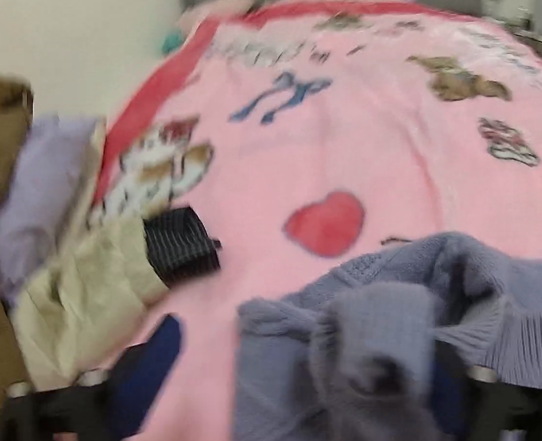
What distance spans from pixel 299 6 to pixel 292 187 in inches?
38.89

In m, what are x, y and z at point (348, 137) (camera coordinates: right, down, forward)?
(0.099, -0.108, 0.366)

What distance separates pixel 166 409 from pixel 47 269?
0.188 metres

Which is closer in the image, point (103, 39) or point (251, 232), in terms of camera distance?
point (251, 232)

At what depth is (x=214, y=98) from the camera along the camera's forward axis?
528 millimetres

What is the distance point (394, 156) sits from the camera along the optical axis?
12.95 inches

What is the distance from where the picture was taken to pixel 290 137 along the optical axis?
386mm

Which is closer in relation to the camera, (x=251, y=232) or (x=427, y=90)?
(x=251, y=232)

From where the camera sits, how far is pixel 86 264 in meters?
0.267

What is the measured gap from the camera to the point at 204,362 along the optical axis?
0.213 meters

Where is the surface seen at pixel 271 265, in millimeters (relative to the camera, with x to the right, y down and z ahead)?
(0, 40, 264)

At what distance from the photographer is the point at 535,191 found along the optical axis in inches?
9.93

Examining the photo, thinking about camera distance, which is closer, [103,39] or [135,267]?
[135,267]

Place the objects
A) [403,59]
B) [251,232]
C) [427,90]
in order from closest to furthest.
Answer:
[251,232] < [427,90] < [403,59]

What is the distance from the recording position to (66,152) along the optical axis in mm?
307

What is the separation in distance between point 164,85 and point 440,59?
25.31 inches

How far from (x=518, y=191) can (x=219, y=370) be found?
0.367m

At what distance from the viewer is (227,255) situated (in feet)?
0.924

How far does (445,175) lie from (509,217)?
0.090 meters

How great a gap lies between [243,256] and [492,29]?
1230 millimetres

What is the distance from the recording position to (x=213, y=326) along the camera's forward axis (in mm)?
233

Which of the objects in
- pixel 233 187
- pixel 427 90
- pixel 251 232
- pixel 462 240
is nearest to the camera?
pixel 462 240

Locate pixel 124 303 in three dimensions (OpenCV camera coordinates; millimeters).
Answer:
(-129, 70, 230)
